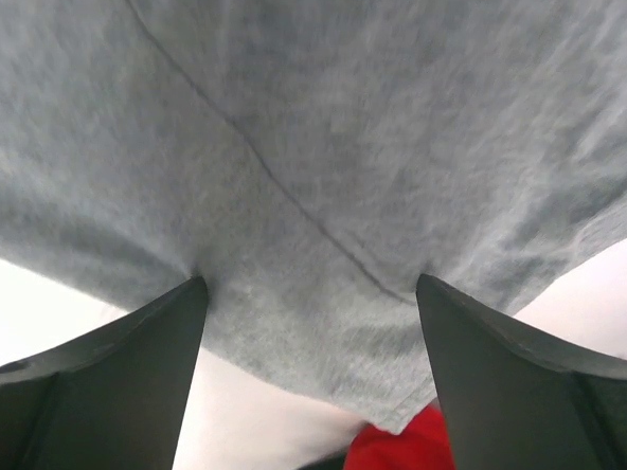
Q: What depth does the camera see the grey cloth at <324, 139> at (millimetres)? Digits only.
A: 122
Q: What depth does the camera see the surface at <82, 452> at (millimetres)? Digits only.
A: 72
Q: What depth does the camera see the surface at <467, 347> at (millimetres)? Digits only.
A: 102
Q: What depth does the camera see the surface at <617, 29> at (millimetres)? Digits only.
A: 120
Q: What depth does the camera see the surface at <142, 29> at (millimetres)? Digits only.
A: 94
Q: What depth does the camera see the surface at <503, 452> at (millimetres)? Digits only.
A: 84
